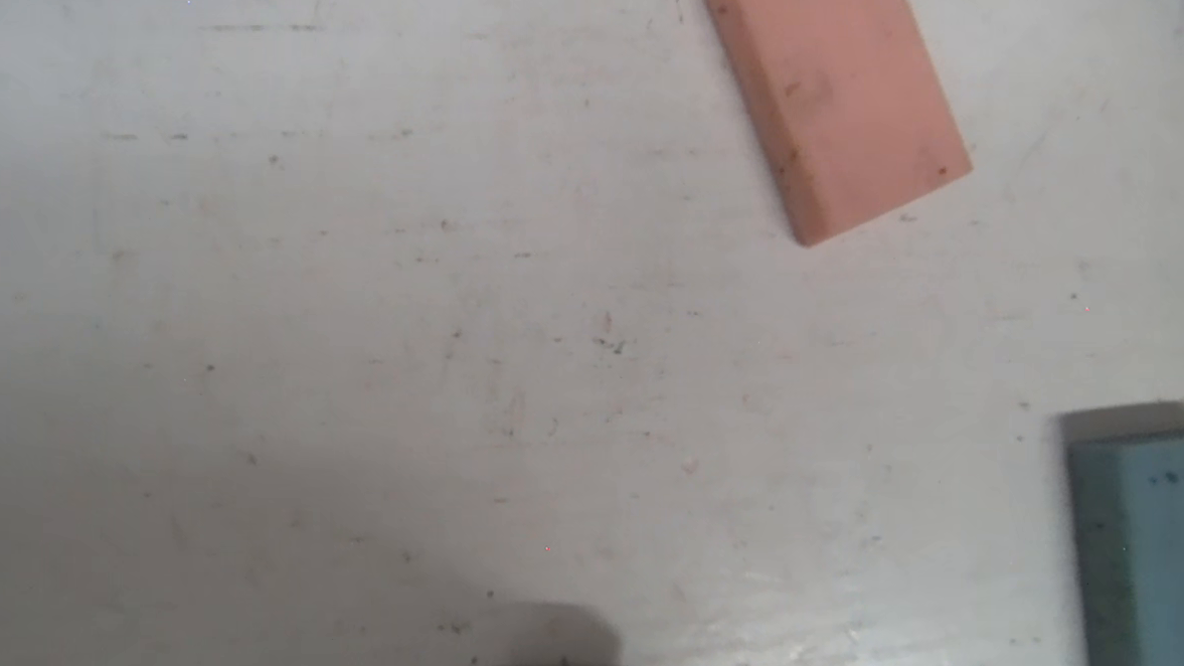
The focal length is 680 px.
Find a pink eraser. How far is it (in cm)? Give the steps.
Position in the image: (835, 60)
Opposite edges: (743, 97), (917, 30)
Size in pixels = sqrt((917 - 743)**2 + (97 - 30)**2) = 186 px
Real size ~ 2.6 cm
Depth = focal length * real size / size in pixels = 680 * 2.6 / 186 = 9.5 cm
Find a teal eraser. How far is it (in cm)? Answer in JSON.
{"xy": [1178, 583], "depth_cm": 10.1}
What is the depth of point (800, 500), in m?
0.11
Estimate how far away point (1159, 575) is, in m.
0.10
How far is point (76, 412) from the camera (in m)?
0.10
